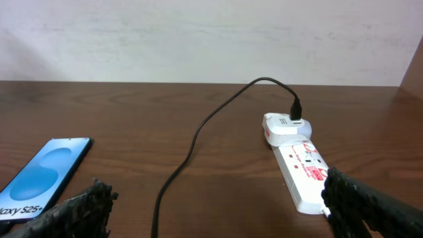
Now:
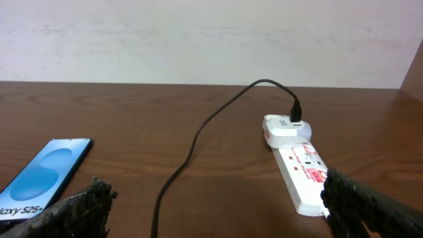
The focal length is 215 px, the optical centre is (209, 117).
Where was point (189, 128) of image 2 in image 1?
[189, 127]
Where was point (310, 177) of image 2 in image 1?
[310, 175]
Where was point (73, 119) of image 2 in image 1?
[72, 119]
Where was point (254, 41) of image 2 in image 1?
[253, 39]
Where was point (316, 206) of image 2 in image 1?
[316, 204]
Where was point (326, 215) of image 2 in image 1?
[326, 214]
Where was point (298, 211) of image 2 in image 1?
[298, 210]
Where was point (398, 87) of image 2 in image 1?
[398, 85]
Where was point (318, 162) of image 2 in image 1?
[319, 161]
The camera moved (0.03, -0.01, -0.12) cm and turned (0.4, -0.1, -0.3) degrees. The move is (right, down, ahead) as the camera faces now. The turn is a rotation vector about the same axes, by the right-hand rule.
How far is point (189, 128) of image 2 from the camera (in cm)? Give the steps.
In image 1: (189, 127)
Lens distortion: small
Corrected for the turn = (189, 127) rotated by (-0.4, 0.1, 0.3) degrees = (189, 128)
Shift in x = 189 − 189 = 0 px, too small to triangulate
Estimated depth ≈ 42.7 cm
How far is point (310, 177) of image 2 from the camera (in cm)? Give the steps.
In image 1: (310, 175)
Lens distortion: small
Corrected for the turn = (310, 175) rotated by (-0.4, 0.1, 0.3) degrees = (310, 177)
Shift in x = 310 − 310 = 0 px, too small to triangulate
Estimated depth ≈ 28.8 cm
